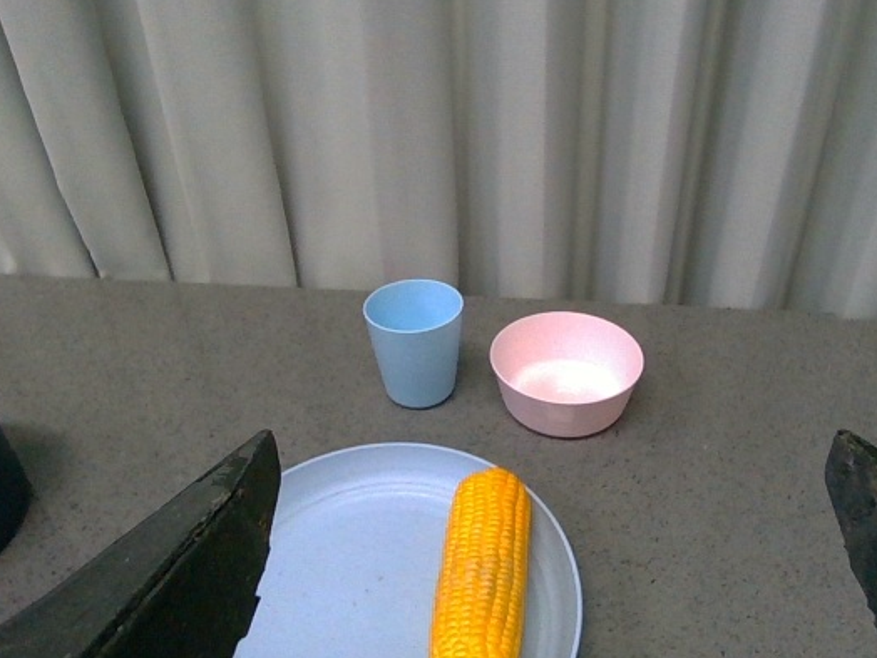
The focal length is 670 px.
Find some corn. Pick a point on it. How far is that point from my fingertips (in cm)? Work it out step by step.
Where the fingertips would meet: at (538, 447), depth ≈ 10.0 cm
Corn: at (476, 640), depth ≈ 31.7 cm
Forward = object depth − fingertip depth = 31.7 − 10.0 = 21.7 cm
Right of the fingertips ≈ -1.3 cm
Down from the fingertips ≈ 14.2 cm
Total distance = √(forward² + right² + down²) = √(21.7² + (-1.3)² + 14.2²) = 26.0 cm
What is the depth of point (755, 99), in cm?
58.7
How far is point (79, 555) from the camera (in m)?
0.425
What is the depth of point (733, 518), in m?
0.440
